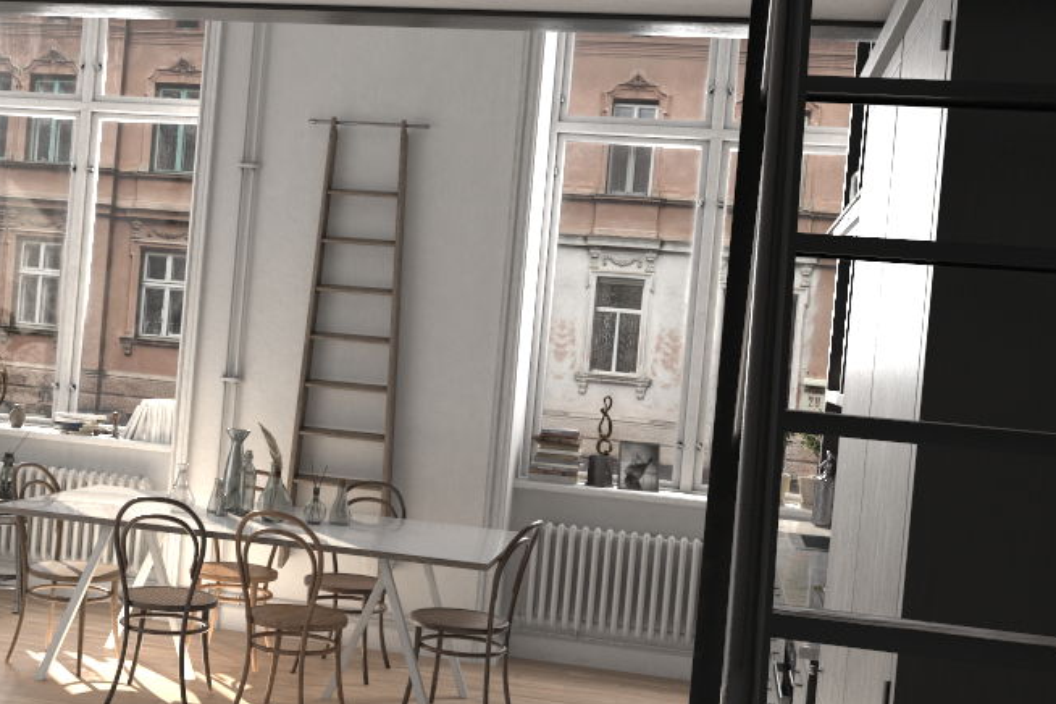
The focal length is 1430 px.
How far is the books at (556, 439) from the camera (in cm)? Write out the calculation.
Opposite edges: (532, 440), (580, 440)
True span ≈ 26.1 cm
Span in the image = 580 − 532 = 48 px
Distance = focal length × true span / span in the image = 1430 × 26.1 / 48 = 777.6 cm
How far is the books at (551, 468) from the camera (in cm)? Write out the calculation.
Opposite edges: (529, 468), (579, 469)
True span ≈ 27.1 cm
Span in the image = √((579 − 529)² + (469 − 468)²) = 50 px
Distance = focal length × true span / span in the image = 1430 × 27.1 / 50 = 775.1 cm
